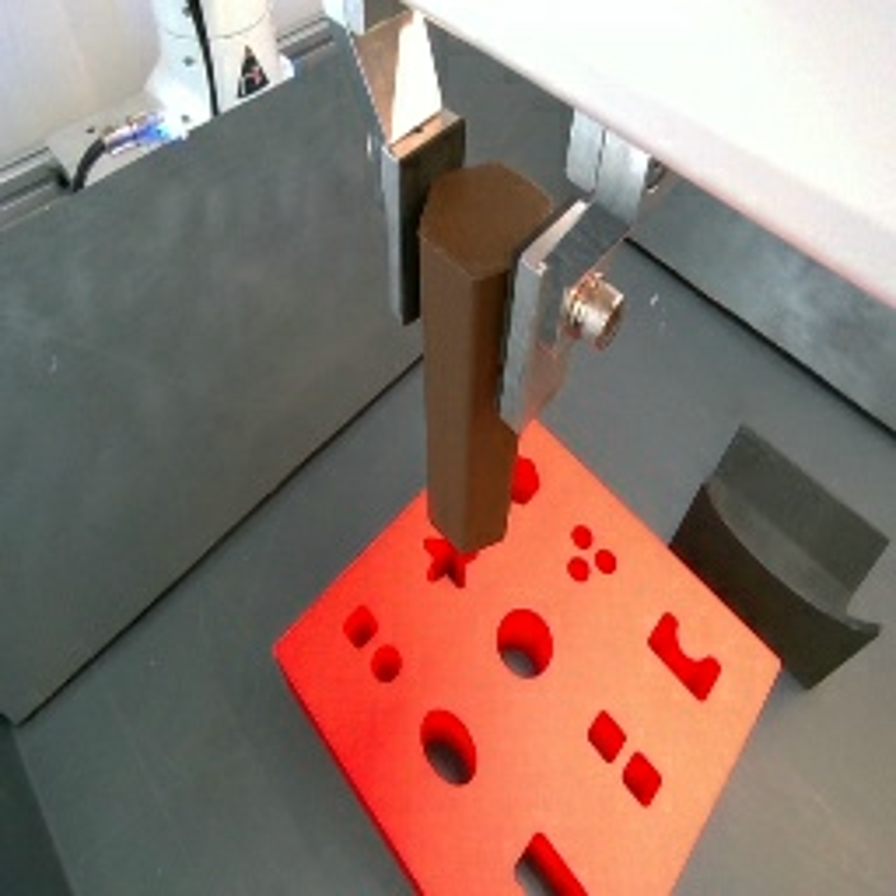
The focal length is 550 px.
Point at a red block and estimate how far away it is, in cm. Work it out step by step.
Position in the image: (568, 712)
Opposite edges: (391, 845), (676, 561)
Apparent size = sqrt((676 - 391)**2 + (845 - 561)**2) = 402 px
True size ~ 22.8 cm
Distance = focal length * true size / apparent size = 550 * 22.8 / 402 = 31.2 cm
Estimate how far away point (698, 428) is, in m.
0.491
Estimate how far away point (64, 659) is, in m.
0.366
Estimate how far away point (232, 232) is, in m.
0.419
